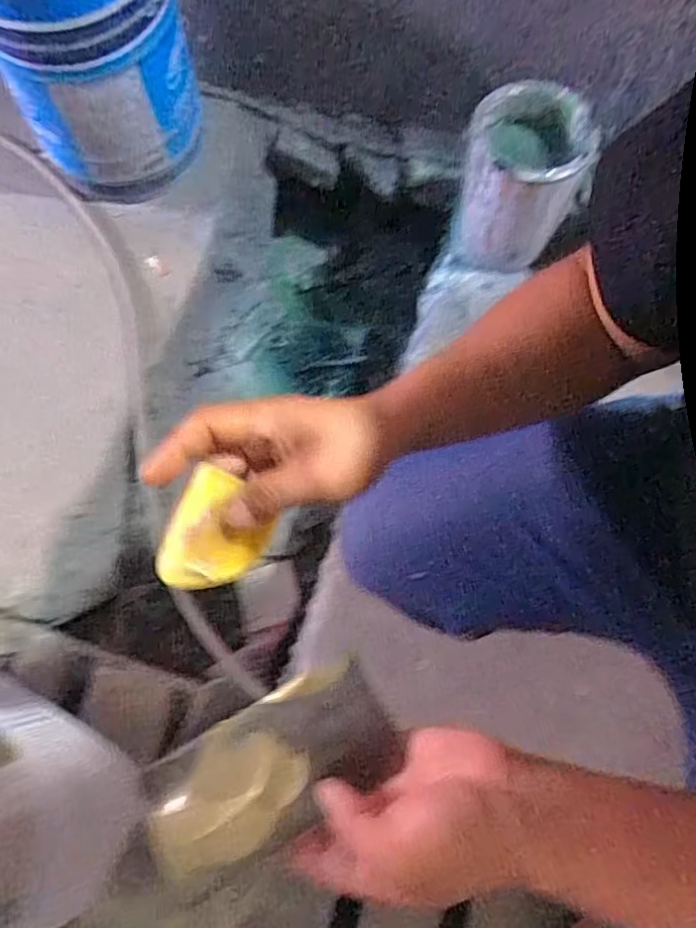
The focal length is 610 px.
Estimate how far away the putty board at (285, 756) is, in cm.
31.5
